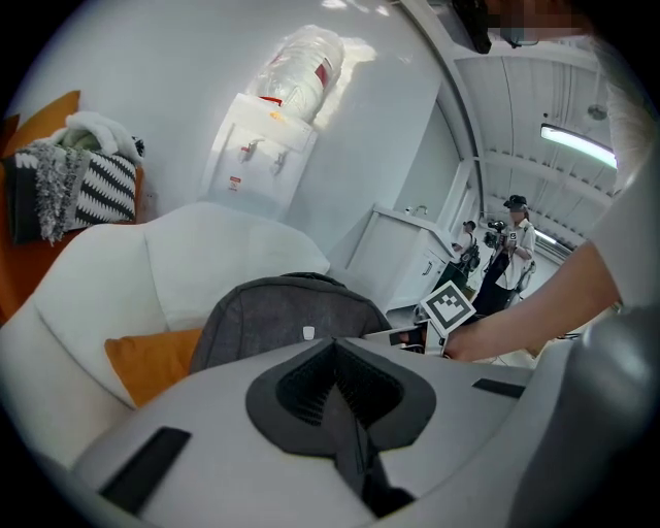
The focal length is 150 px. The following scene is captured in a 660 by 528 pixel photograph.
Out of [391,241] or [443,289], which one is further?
[391,241]

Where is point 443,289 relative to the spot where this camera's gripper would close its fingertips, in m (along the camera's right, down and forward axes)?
(0.172, -0.012, 0.104)

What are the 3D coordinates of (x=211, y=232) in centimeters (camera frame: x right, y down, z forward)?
(-25.9, -6.8, 28.8)

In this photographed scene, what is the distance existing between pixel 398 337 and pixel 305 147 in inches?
23.62

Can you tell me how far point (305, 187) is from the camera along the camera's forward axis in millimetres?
822

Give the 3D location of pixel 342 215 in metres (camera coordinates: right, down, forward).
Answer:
(0.084, -0.335, 1.041)

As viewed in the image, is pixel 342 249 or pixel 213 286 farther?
pixel 342 249

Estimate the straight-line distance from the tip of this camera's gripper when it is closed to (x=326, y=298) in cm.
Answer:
17.7

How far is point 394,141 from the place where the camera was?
38.02 inches

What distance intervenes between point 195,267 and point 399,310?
4.997 feet

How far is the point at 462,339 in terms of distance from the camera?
0.647ft

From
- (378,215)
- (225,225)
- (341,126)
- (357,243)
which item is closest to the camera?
(225,225)

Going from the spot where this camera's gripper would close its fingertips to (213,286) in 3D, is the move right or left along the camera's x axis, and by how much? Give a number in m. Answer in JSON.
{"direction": "left", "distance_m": 0.250}

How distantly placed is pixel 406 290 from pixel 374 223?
56.3 centimetres

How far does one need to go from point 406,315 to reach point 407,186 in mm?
1301

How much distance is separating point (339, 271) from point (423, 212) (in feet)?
4.25

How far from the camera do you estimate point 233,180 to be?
41.0 cm

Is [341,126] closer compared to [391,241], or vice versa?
[341,126]

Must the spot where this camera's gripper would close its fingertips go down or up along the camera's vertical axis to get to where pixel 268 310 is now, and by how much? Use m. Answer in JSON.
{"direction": "down", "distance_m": 0.023}

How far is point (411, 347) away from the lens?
21.6 cm

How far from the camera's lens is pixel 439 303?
0.677 feet

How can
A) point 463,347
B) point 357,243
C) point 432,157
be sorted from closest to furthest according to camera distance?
point 463,347, point 357,243, point 432,157

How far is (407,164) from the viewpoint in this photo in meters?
1.14

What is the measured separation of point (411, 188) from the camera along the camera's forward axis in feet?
4.79

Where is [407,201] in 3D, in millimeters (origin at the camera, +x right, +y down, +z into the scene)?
(827, -664, 1503)

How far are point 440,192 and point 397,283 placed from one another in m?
1.95

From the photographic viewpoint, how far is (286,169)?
472 millimetres
